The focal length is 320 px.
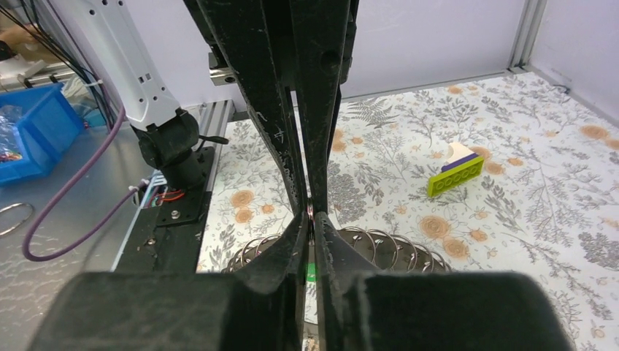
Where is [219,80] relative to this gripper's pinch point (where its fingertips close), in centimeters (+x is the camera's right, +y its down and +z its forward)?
(-5.2, -7.4, 2.9)

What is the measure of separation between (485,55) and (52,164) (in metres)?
1.035

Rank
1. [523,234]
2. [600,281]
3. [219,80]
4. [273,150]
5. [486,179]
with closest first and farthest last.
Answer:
[273,150] < [219,80] < [600,281] < [523,234] < [486,179]

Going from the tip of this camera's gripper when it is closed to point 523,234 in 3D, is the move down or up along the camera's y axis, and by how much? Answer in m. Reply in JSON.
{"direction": "down", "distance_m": 0.054}

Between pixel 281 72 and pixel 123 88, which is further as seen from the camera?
pixel 123 88

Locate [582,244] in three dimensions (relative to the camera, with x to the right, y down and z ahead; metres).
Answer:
(0.334, 0.081, 0.385)

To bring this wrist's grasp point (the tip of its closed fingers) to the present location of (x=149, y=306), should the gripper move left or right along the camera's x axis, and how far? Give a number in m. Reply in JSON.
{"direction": "left", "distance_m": 0.016}

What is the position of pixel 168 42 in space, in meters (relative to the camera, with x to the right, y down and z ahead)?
(-0.323, -0.306, 0.701)

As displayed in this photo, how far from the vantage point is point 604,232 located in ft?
1.287

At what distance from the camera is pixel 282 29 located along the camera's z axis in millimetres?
116

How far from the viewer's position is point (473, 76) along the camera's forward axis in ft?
2.537

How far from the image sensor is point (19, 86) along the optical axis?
1.107 meters

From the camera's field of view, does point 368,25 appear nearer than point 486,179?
No

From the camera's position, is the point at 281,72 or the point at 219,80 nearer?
the point at 281,72

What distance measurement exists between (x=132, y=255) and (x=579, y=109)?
813mm

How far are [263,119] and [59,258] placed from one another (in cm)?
53.4

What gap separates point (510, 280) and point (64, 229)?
673mm

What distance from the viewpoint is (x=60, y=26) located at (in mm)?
656

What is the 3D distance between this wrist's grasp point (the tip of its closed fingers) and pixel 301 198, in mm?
10

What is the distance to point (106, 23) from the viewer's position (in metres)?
0.368

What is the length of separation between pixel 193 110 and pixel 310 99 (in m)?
0.740

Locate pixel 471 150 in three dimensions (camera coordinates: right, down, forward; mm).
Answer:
(273, -49, 540)

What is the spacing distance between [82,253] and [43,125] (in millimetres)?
366

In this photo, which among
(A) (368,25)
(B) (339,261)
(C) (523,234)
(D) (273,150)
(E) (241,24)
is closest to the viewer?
(B) (339,261)

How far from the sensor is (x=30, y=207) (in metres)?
0.591

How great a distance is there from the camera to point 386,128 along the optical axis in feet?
2.035

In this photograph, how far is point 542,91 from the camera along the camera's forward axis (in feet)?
2.107
